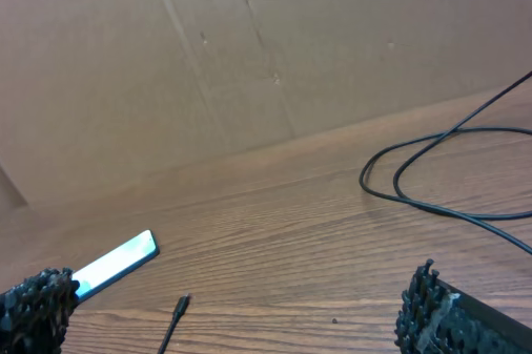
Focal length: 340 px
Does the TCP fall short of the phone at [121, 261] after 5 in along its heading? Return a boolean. True
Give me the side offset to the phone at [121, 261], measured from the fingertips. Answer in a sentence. The lateral move that lines the hand up with the phone at [121, 261] is 17.7 cm left.
